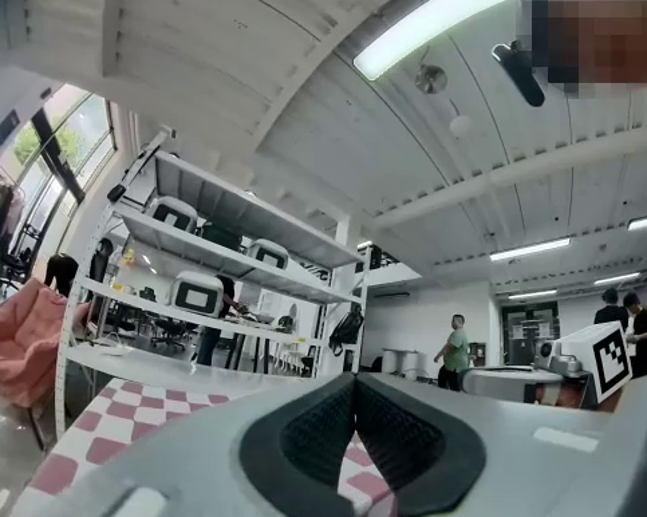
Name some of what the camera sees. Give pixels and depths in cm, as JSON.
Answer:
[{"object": "white shelf rack", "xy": [213, 291], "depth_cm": 121.0}]

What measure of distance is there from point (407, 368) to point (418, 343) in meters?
0.76

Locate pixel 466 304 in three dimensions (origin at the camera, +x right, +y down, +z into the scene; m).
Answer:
(3.567, 1.127, 4.210)

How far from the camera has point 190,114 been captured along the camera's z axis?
1.76 metres

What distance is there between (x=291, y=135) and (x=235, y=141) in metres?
0.61

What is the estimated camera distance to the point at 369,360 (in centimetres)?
560.1

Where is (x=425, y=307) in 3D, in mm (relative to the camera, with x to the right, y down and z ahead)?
(2782, 1334, 5000)

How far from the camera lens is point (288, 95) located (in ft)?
4.80

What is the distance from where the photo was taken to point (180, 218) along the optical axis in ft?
4.10

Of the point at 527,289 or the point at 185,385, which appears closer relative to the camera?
the point at 185,385

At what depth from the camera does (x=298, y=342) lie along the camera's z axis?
53.34 inches

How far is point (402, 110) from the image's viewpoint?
1.55 meters

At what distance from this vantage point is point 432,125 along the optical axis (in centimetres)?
158.6

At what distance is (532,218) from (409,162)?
2.18 meters

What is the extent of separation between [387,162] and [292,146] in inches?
43.35

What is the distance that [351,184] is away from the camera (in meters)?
2.60

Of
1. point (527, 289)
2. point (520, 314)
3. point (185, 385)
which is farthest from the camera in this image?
point (520, 314)

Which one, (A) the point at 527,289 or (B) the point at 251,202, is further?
(A) the point at 527,289
